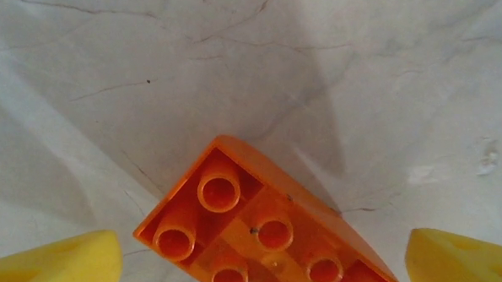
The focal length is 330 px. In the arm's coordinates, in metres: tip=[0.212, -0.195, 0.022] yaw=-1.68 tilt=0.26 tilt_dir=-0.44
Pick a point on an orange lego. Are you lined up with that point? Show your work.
Orange lego: pixel (265, 252)
Going straight down, the gripper lands at: (262, 247)
Offset right in the image: about -0.001 m
Offset up in the image: about 0.007 m
Image right, in the arm's axes = (cos(yaw), sin(yaw)) = (cos(-1.68), sin(-1.68)) = (-0.109, -0.994)
Image up, in the arm's axes = (-sin(yaw), cos(yaw)) = (0.994, -0.109)
Move = offset right * image right + offset up * image up = -0.001 * (-0.109, -0.994) + 0.007 * (0.994, -0.109) = (0.007, 0.000) m
New position = tip + move = (0.212, -0.195) + (0.007, 0.000) = (0.219, -0.195) m
Length of the move = sqrt(0.007^2 + 0.000^2) = 0.007 m
Lined up (within 0.02 m)? 0.007 < 0.02, so yes
